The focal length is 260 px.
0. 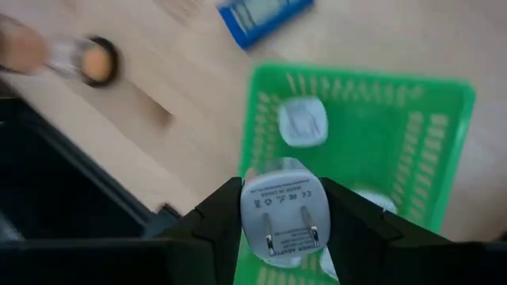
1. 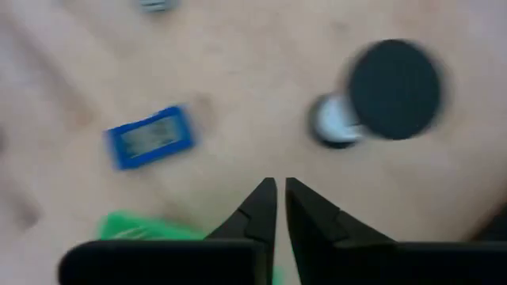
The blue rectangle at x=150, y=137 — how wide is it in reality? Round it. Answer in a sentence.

It's about 3 centimetres across.

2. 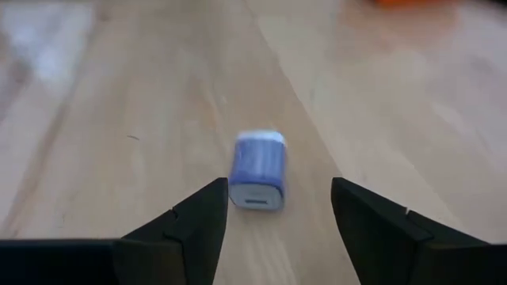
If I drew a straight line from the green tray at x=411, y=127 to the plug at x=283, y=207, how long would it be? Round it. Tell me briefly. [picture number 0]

Approximately 14 centimetres.

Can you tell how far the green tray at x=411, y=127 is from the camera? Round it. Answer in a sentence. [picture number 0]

I'd estimate 18 centimetres.

